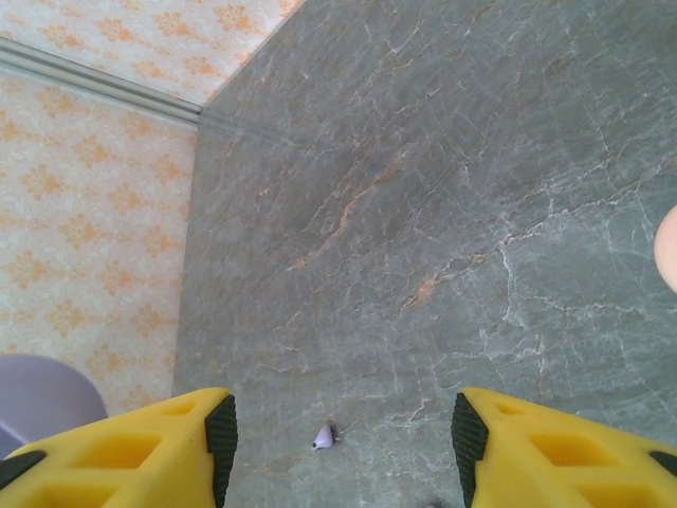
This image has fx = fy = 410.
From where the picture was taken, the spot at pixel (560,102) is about 0.22m away.
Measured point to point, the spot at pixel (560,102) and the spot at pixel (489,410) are 0.20m apart.
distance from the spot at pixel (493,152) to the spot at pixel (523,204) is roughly 0.04m
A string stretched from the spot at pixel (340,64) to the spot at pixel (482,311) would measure 0.28m.
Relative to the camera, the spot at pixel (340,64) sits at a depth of 0.40m.
